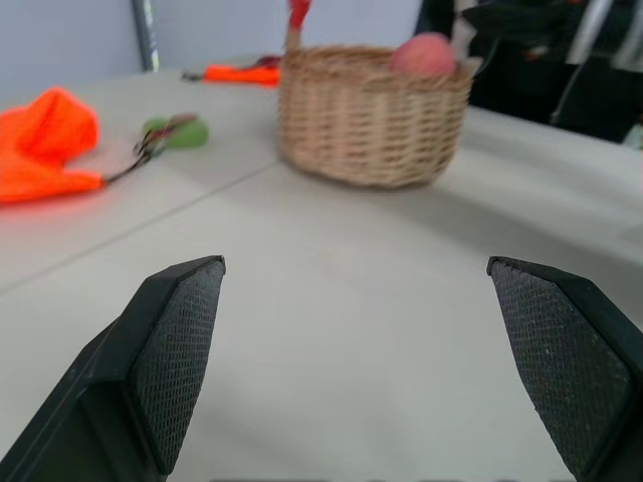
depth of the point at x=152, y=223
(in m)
0.304 m

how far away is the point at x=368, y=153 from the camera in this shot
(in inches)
13.7 in

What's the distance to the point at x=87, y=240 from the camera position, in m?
0.280 m

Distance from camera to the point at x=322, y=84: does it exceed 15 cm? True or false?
True

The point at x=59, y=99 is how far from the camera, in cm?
37.4 cm

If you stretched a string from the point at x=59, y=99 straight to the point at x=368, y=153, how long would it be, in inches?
11.8 in

